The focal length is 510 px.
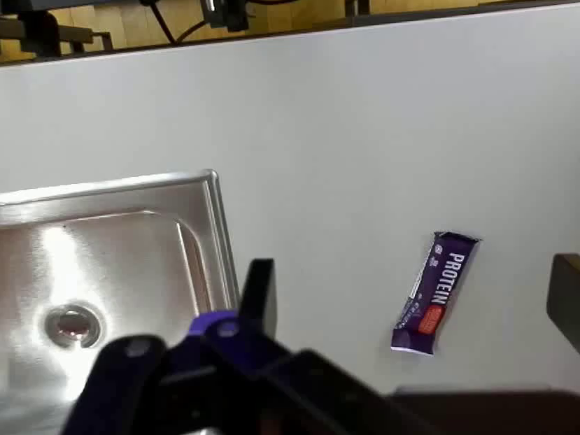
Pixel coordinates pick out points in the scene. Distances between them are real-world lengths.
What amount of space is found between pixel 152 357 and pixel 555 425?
7.8 centimetres

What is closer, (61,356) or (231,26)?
(231,26)

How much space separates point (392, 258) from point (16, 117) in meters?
0.373

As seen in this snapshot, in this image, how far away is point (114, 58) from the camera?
0.453m

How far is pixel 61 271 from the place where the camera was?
1.817ft

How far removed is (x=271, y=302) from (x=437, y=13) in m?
0.398

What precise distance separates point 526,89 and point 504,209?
116 millimetres

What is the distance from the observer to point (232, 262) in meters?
0.521

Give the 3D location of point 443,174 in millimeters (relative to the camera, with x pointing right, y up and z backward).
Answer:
(149, 42, -488)

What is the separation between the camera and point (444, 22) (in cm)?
44.3

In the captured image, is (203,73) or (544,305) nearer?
(203,73)

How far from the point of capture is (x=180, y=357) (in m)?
0.116

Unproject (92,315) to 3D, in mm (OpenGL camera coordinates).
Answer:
(-215, -107, -570)

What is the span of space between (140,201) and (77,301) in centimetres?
15.6

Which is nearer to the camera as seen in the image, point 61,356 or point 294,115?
point 294,115

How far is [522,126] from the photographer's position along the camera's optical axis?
0.472 metres

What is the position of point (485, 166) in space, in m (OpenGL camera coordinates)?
(0.188, 0.049, -0.485)

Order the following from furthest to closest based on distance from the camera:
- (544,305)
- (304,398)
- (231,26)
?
(544,305) → (231,26) → (304,398)

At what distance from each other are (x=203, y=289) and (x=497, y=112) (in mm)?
334

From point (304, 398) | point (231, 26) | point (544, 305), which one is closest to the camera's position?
point (304, 398)

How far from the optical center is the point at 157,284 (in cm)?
54.9

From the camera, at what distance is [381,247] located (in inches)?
20.31

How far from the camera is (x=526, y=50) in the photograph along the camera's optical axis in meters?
0.449
